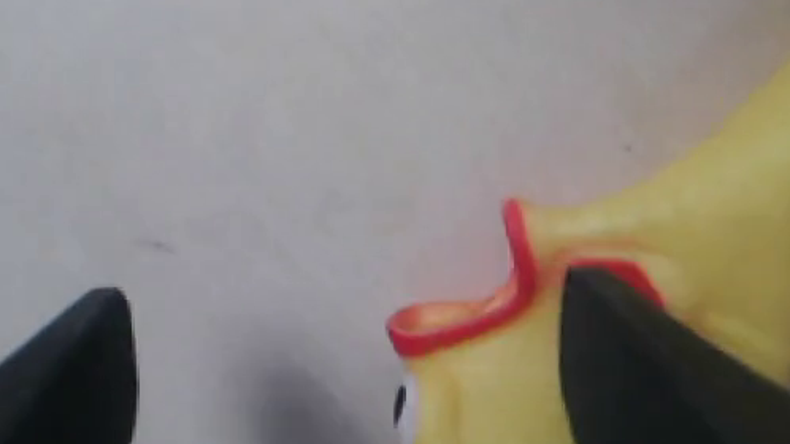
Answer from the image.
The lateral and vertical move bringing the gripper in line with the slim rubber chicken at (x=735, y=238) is 5.5 cm right and 1.9 cm up.
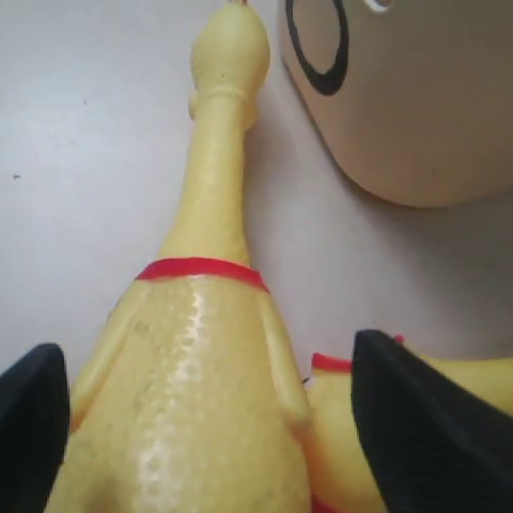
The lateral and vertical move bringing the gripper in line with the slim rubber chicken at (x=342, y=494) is 4.1 cm right and 5.7 cm down.
